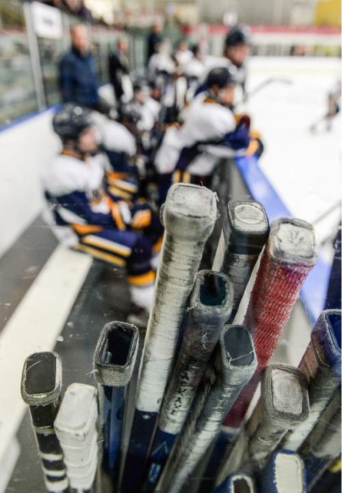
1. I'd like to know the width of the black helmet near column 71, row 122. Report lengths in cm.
around 23.4 cm
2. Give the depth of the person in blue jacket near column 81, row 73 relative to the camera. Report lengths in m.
around 4.801 m
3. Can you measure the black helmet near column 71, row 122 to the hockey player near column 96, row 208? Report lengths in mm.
around 533 mm
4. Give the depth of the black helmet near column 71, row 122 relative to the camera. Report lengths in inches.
around 102.8 in
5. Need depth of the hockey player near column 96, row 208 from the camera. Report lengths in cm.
around 265.6 cm
